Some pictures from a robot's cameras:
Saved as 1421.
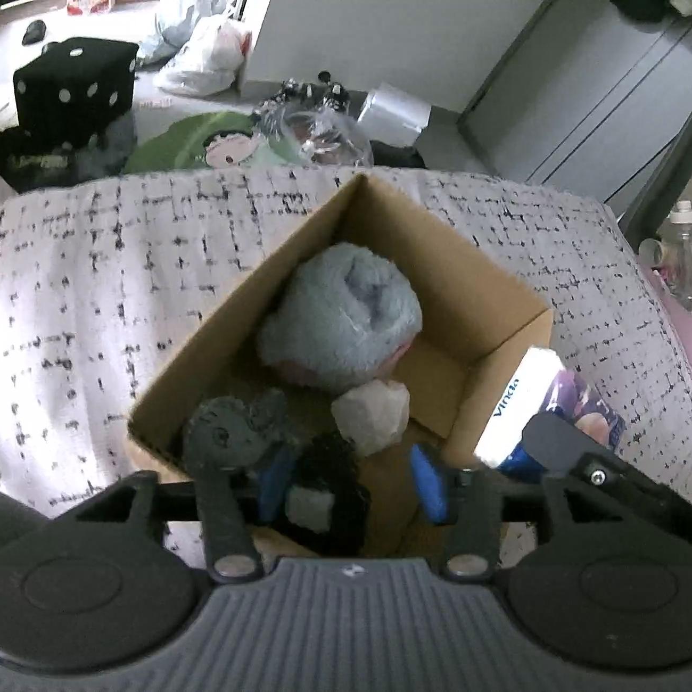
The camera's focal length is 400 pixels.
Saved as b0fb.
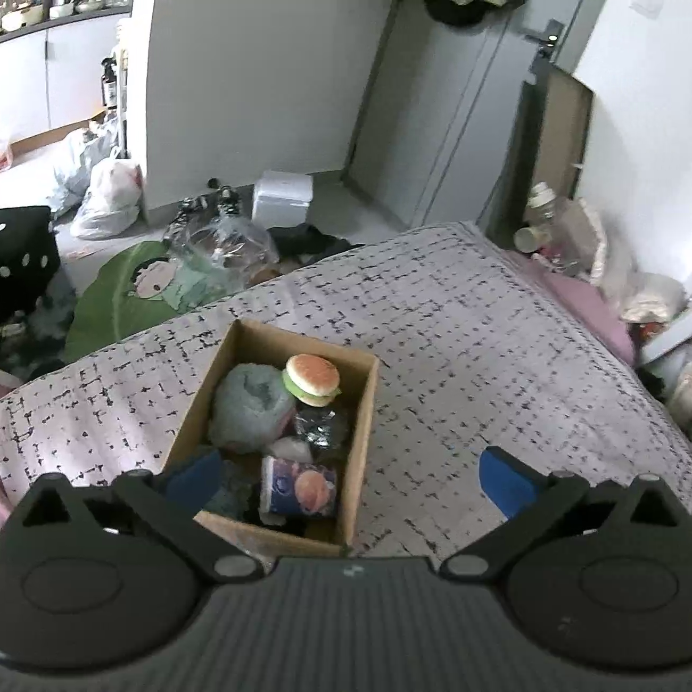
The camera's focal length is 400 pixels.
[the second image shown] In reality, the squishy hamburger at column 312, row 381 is 2.2 in wide.
